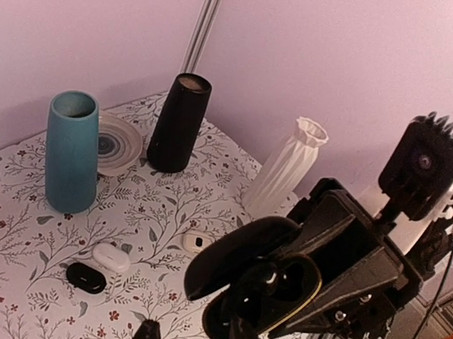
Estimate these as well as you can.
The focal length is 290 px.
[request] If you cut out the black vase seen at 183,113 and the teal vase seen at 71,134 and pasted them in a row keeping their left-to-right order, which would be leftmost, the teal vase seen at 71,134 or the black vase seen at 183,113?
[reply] the teal vase
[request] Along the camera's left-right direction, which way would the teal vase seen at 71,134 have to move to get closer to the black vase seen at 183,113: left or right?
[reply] right
